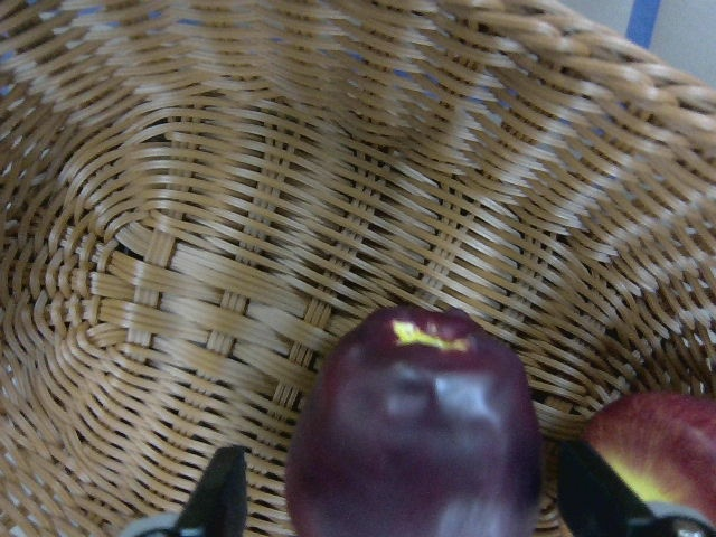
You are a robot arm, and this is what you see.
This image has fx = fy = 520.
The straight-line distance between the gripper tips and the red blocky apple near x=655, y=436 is 78 mm.
